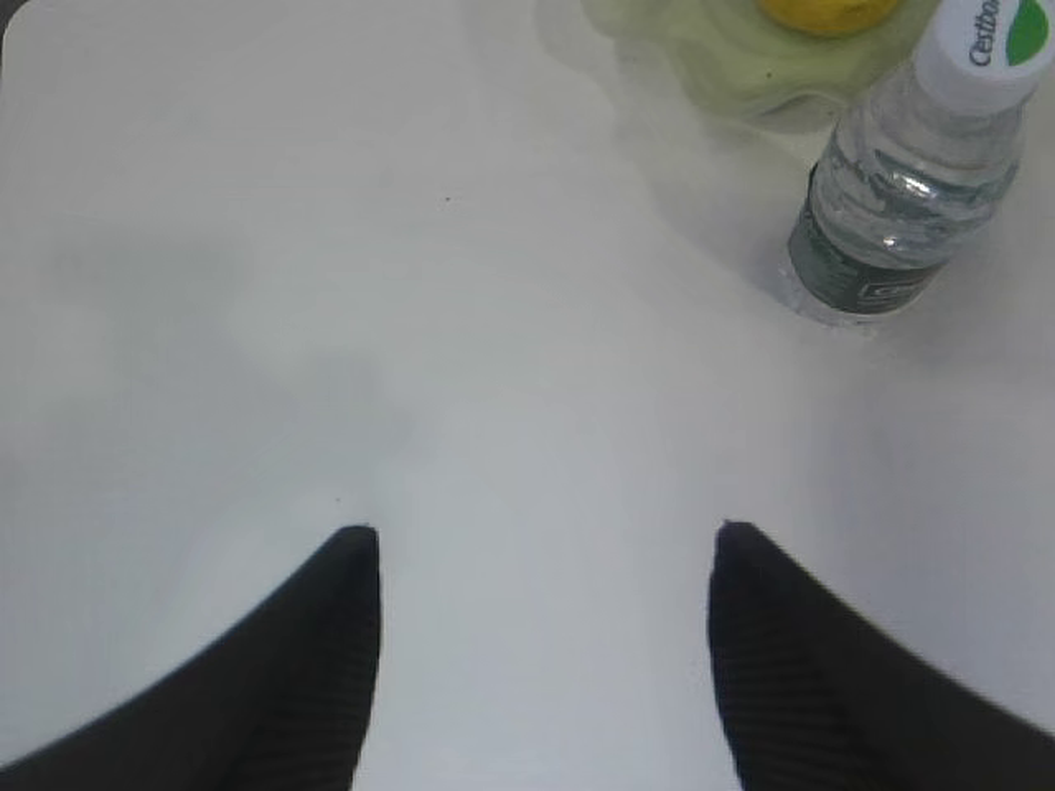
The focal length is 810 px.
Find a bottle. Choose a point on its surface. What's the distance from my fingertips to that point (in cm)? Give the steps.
Where the fingertips would meet: pixel (544, 581), depth: about 12.0 cm
Bottle: pixel (917, 165), depth: about 24.9 cm
Ahead = object depth - fingertip depth = 24.9 - 12.0 = 12.9 cm
Right of the fingertips: about 11.6 cm
Down from the fingertips: about -9.3 cm
Total distance = sqrt(ahead^2 + right^2 + down^2) = sqrt(12.9^2 + 11.6^2 + (-9.3)^2) = 19.7 cm
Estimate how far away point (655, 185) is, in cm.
40.4
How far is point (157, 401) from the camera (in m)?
0.43
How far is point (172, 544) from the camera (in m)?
0.41
